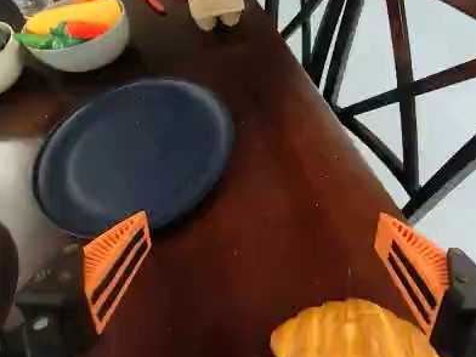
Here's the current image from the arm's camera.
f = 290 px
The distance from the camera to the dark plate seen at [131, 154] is 37.6 cm.
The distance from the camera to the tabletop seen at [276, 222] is 31.6 cm.
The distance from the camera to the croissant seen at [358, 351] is 21.0 cm.
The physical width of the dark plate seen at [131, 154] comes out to 24.5 cm.
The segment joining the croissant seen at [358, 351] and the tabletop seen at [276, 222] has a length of 13.9 cm.
